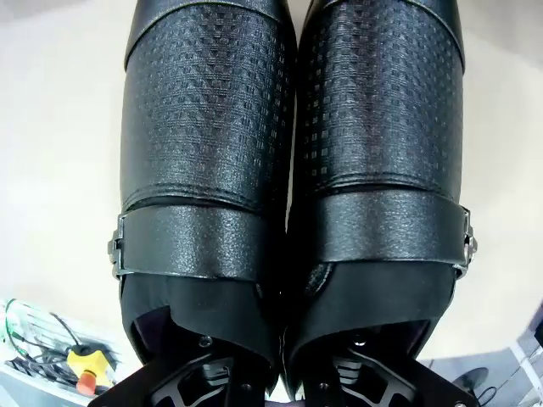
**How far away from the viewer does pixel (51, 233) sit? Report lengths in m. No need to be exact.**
0.25 meters.

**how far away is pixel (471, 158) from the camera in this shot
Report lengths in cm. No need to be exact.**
21 centimeters.

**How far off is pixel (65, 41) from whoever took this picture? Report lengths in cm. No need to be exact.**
18 centimeters.

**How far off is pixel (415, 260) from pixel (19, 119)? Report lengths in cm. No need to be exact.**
31 centimeters.

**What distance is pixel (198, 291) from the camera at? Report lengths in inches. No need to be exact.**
4 inches.

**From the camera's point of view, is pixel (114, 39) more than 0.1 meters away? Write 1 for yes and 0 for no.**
1

